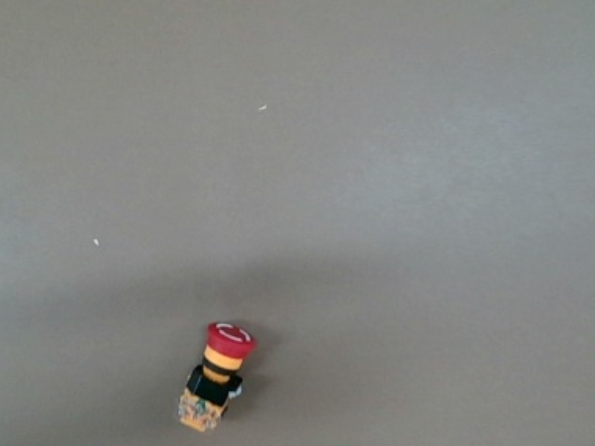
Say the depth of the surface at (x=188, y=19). 47.1 cm.
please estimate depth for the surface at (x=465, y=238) 45.1 cm.
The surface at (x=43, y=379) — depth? 48.2 cm.
